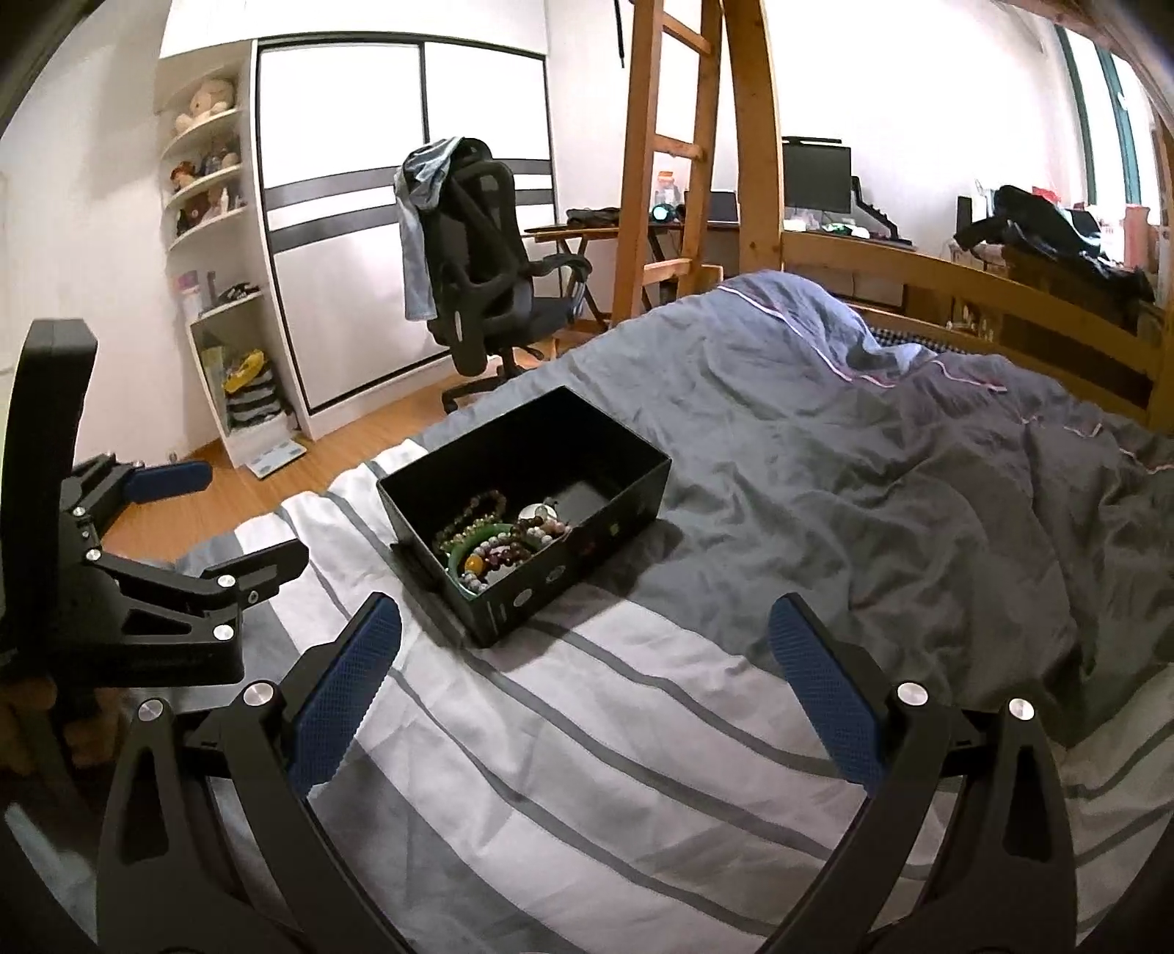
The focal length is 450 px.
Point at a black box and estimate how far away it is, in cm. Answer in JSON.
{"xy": [556, 448], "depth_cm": 39.1}
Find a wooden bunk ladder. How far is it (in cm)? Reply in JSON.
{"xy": [646, 147], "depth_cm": 62.2}
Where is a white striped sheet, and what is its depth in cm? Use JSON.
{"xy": [735, 690], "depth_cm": 23.1}
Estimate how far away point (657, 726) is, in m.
0.212
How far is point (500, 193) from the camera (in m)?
1.224
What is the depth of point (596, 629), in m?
0.270
